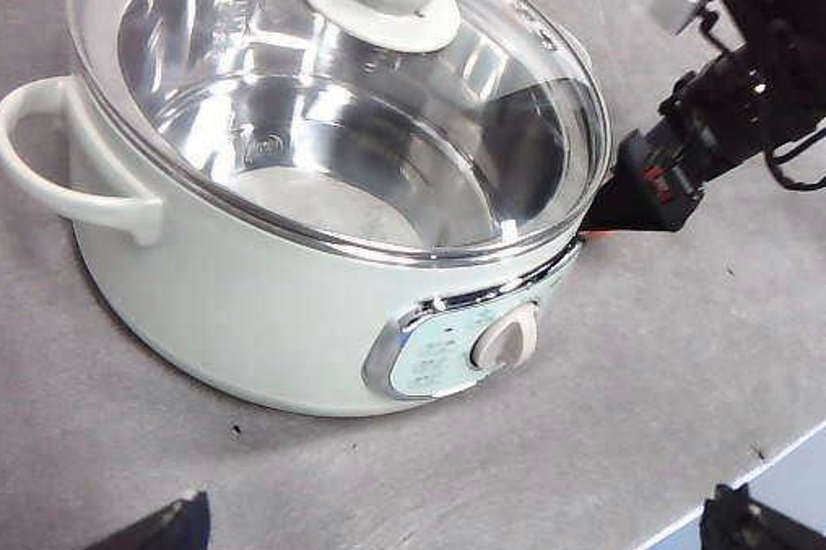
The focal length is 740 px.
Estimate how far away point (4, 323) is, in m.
0.346
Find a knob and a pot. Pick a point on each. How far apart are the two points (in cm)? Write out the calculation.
Knob: at (508, 339), depth ≈ 33.2 cm
Pot: at (339, 171), depth ≈ 45.7 cm
Difference across the image ≈ 14.5 cm
Depth difference = 45.7 - 33.2 = 12.5 cm
Straight-line distance = √(difference across the image² + depth difference²) = √(14.5² + 12.5²) = 19.1 cm
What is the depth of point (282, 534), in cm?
33.8
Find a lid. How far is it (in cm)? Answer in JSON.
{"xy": [457, 152], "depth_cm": 43.6}
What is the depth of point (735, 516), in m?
0.121
